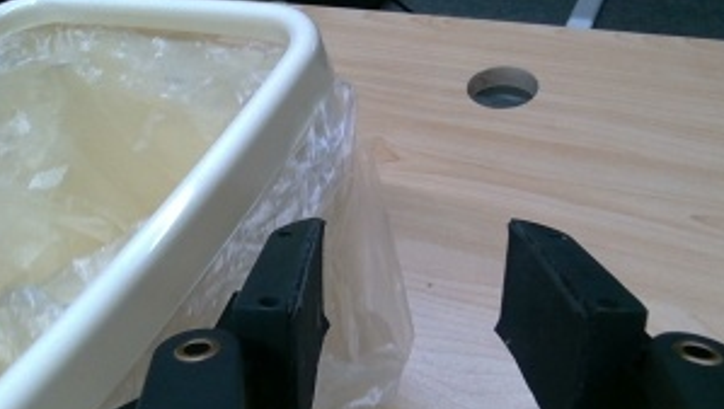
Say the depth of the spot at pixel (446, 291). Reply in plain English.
28 cm or so.
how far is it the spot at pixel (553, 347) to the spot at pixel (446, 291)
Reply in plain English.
Somewhere around 20 cm.
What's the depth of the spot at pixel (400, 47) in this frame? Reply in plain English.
Looks like 44 cm.
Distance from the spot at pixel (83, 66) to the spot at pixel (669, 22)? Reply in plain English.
Close to 167 cm.
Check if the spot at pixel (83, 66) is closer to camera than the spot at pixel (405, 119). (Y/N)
Y.
